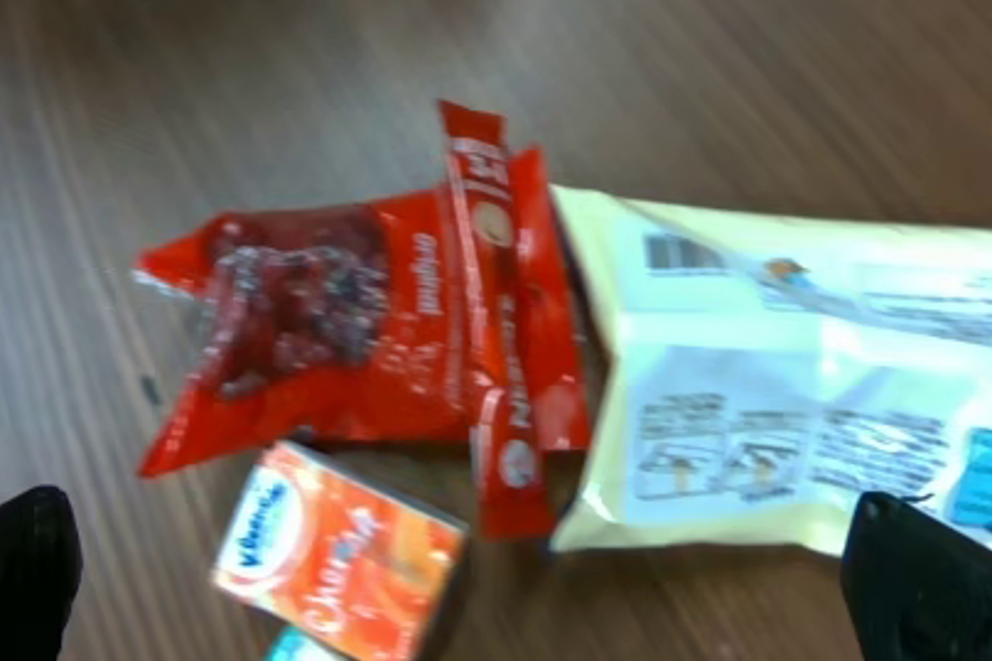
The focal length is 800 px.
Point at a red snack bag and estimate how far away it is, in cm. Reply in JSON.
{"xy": [509, 480], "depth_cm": 25.5}
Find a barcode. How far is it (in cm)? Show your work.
Pixel: (674, 254)
Endpoints: (647, 254), (718, 254)
Apparent size = 718 - 647 = 71 px
Physical size: about 2.5 cm
Distance from the camera = focal length * physical size / apparent size = 800 * 2.5 / 71 = 28.2 cm
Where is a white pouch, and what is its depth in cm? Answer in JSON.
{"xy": [941, 364], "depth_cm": 26.2}
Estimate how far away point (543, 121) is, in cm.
33.8
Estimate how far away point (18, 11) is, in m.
0.372
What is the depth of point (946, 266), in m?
0.287
